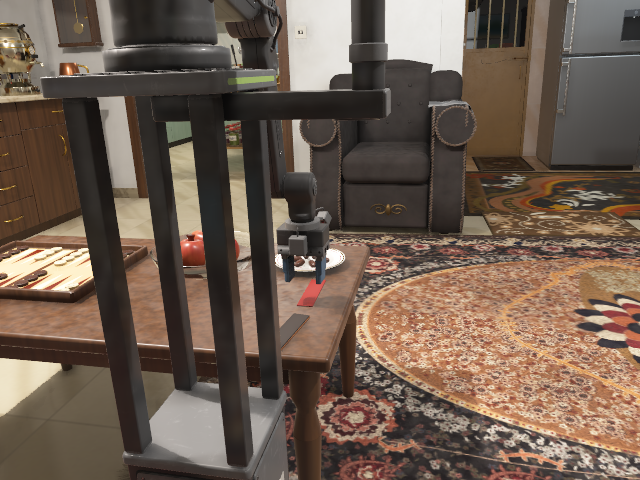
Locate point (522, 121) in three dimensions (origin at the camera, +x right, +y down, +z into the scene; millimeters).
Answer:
(2032, -1189, 5261)

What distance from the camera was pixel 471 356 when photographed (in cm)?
170.3

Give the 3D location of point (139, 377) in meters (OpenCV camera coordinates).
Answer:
(-0.219, 0.167, 0.635)

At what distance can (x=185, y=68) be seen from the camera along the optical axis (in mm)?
517

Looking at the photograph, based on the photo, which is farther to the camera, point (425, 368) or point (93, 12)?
point (93, 12)

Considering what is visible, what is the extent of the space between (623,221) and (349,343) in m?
2.362

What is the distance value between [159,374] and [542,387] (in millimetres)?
1170

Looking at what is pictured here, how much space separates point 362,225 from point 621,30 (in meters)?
2.865

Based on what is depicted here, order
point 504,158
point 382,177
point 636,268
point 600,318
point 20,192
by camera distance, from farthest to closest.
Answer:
point 504,158
point 20,192
point 382,177
point 636,268
point 600,318

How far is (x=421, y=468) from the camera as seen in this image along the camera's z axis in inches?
48.66

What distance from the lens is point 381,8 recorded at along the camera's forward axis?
47.5cm

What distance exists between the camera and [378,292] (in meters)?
2.214

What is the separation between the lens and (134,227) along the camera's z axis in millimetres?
3316

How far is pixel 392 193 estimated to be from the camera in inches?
114.20

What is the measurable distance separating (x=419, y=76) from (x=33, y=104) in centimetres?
232.5

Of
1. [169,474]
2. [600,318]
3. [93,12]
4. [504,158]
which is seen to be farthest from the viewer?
[504,158]

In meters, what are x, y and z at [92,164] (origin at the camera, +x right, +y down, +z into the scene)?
(-0.233, -0.077, 0.538)

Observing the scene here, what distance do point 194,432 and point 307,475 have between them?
1.325ft

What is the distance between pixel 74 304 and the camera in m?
1.128

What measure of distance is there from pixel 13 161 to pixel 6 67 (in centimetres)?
66.8

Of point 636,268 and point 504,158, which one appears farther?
point 504,158

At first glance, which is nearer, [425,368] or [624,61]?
[425,368]

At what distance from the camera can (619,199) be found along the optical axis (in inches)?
139.90
